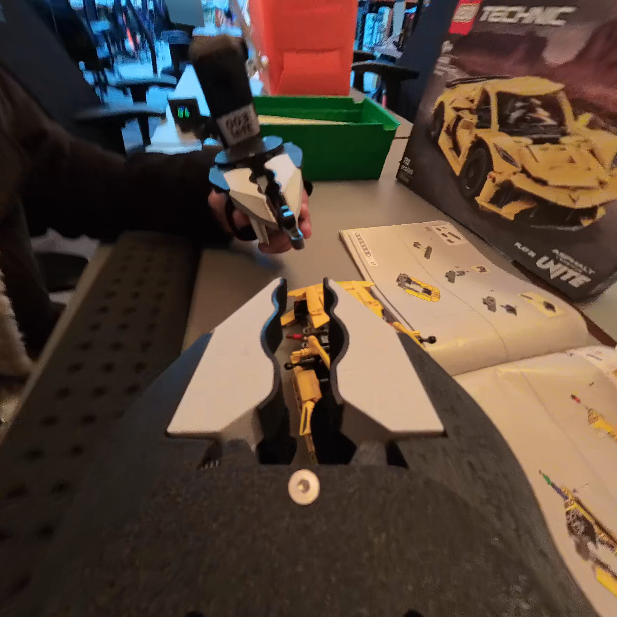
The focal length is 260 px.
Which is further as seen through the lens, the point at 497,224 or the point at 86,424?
the point at 497,224

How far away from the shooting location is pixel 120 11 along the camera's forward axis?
3.693 m

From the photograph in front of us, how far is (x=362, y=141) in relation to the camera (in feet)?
1.579

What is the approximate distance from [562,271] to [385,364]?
15.51 inches

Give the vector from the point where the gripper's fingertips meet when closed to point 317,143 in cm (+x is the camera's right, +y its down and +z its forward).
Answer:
(1.6, -28.6, 32.1)

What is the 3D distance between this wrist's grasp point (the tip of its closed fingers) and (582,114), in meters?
0.381

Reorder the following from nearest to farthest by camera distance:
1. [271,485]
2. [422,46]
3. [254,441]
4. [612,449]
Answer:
[271,485] → [254,441] → [612,449] → [422,46]

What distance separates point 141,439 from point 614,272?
1.492 feet

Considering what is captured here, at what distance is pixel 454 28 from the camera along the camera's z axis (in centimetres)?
38.0

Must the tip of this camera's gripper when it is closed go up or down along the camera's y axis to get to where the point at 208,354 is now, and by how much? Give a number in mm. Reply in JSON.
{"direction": "down", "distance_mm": 30}

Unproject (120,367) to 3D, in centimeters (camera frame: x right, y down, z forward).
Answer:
(-16.0, 5.1, 22.1)

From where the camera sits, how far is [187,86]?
1055 mm

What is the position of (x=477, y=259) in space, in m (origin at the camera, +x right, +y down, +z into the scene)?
(0.244, -0.071, 0.375)

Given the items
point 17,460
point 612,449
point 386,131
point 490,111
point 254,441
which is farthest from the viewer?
point 386,131

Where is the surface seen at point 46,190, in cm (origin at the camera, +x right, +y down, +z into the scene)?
(-29.3, -13.2, 28.9)

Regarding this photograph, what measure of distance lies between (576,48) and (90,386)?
22.64 inches

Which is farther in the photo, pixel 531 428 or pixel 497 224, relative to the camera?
pixel 497 224

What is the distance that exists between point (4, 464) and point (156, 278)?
18.6cm

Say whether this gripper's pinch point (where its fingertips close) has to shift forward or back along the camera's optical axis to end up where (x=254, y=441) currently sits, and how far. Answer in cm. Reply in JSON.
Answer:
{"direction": "back", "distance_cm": 8.0}

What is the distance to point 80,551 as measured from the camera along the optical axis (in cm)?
4.5

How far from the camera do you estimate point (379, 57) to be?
297.1cm

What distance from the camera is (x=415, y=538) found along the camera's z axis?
4.3cm

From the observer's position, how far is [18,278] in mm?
238

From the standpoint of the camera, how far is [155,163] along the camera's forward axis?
1.064 feet

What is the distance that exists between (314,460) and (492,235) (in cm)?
41.5

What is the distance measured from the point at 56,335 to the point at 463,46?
63.8 cm

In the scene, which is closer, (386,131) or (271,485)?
(271,485)
